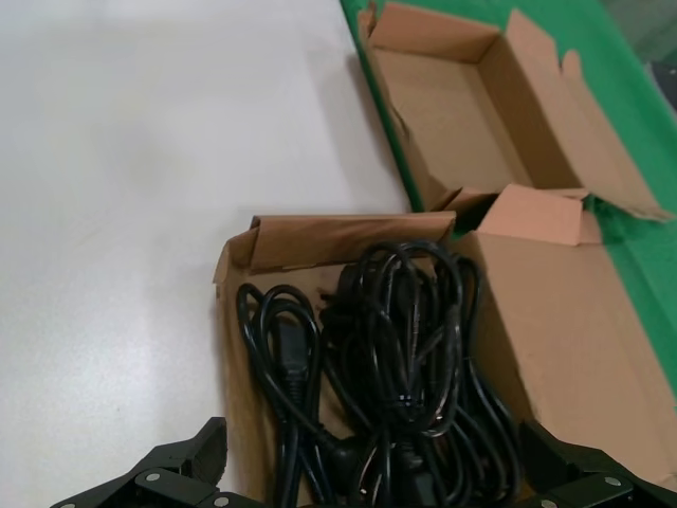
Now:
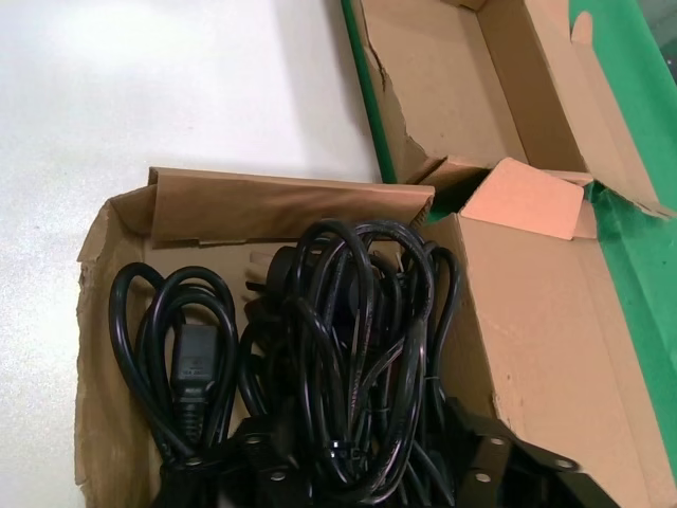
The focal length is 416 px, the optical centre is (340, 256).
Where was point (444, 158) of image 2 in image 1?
[460, 188]
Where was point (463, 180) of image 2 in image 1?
[477, 204]
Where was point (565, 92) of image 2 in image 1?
[557, 123]
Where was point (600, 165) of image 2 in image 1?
[594, 180]
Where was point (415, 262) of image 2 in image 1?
[446, 270]
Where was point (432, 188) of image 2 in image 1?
[453, 213]
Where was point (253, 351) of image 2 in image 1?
[329, 346]
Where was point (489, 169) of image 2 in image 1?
[497, 194]
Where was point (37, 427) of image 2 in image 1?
[188, 404]
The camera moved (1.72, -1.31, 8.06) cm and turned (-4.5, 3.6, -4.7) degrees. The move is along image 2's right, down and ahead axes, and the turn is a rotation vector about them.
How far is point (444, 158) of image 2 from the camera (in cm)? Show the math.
Match in image 1: (460, 188)
Lens distortion: small
Corrected for the turn = (460, 188) rotated by (4.5, -3.6, 4.7) degrees = (440, 164)
Disparity in y = 164 - 158 = 6 px, too small to triangulate
Depth ≈ 28.3 cm
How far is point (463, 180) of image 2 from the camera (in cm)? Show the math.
Match in image 1: (477, 204)
Lens distortion: small
Corrected for the turn = (477, 204) rotated by (4.5, -3.6, 4.7) degrees = (455, 182)
Disparity in x = 455 - 463 = -8 px, too small to triangulate
Depth ≈ 30.5 cm
